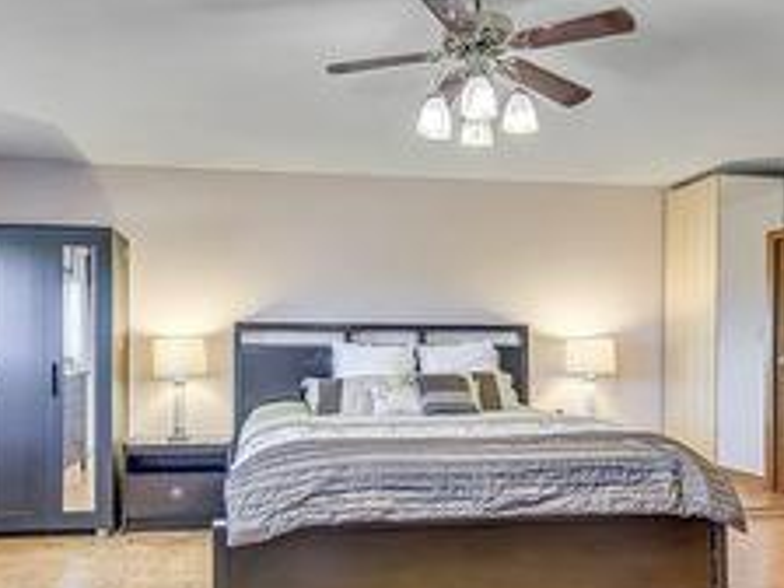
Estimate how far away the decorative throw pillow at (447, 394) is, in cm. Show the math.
Edges: (418, 394), (475, 394)
Physical span ≈ 33.9 cm
Span in pixels = 475 − 418 = 57 px
Focal length ≈ 840 px
Distance = focal length × physical span ÷ span in pixels = 840 × 33.9 ÷ 57 = 499.6 cm
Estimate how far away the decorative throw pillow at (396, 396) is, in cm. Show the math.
Edges: (371, 396), (420, 396)
Physical span ≈ 28.8 cm
Span in pixels = 420 − 371 = 49 px
Distance = focal length × physical span ÷ span in pixels = 840 × 28.8 ÷ 49 = 493.7 cm
